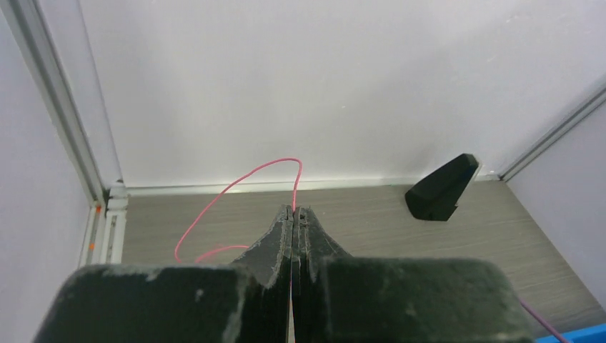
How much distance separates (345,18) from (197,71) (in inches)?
10.05

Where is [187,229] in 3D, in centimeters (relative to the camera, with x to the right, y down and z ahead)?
(-23.8, 11.7, 63.4)

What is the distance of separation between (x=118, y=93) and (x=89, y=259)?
1.033ft

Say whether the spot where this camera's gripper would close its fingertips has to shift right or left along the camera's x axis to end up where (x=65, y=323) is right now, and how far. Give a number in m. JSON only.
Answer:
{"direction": "left", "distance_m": 0.020}

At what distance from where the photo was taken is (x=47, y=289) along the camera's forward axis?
444 mm

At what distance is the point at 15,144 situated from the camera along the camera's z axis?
372 mm

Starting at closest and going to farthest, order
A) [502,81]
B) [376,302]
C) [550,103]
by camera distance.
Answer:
[376,302] → [502,81] → [550,103]

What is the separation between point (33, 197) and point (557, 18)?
0.94 meters

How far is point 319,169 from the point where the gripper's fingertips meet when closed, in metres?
0.64

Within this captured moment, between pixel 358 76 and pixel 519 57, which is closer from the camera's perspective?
pixel 358 76

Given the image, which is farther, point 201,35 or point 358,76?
point 358,76

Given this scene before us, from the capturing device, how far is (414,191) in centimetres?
82.2

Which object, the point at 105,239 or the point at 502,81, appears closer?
the point at 105,239

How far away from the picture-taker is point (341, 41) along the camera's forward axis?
524 mm

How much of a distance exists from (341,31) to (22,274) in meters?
0.56

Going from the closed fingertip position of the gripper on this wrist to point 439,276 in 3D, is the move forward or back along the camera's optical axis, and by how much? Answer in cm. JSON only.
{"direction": "back", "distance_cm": 11.6}

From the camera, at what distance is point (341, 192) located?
2.650 ft

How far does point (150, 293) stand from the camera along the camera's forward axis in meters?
0.03

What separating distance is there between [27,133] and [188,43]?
0.801ft

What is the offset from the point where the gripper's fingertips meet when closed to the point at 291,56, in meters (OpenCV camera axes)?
(-0.016, -0.215, 0.376)

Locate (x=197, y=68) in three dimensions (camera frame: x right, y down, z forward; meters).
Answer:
(-0.172, -0.169, 0.501)

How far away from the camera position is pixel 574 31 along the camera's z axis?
0.63 m

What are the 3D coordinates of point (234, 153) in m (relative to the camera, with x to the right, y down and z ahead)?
(-0.149, -0.041, 0.669)

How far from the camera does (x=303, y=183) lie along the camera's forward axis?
0.79m

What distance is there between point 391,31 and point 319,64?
0.14 metres

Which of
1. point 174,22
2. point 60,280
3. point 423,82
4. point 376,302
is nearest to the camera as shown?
point 376,302

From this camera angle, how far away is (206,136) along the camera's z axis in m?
0.61
